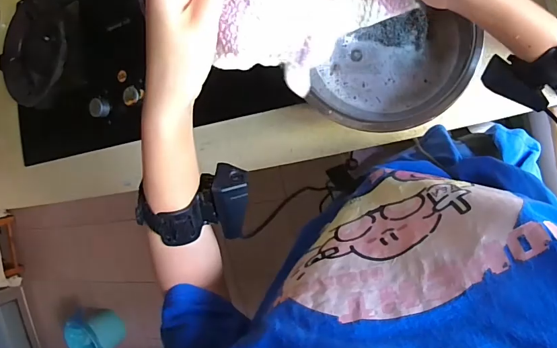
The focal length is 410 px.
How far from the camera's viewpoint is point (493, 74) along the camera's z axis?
0.333m

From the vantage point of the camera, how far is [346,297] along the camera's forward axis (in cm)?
26.4

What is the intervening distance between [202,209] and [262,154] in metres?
0.343

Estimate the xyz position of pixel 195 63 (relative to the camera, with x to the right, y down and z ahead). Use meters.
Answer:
(-0.058, -0.074, 0.273)

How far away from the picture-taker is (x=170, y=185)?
0.316m

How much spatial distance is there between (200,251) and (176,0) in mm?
222

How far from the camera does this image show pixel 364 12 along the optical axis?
1.155ft

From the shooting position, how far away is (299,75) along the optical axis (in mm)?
369

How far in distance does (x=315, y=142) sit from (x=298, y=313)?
0.425 m

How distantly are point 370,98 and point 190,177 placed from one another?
0.354 meters

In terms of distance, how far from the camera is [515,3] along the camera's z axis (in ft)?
0.857

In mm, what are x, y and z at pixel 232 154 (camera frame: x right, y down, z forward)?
(-78, -31, 699)

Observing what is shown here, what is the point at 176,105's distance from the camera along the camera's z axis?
280mm

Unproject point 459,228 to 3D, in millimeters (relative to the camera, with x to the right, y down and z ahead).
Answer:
(121, 41, 264)

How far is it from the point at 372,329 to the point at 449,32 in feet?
1.561

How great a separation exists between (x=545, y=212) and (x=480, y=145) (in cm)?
25.4

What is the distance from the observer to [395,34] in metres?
0.564

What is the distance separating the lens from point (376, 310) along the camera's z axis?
244 millimetres
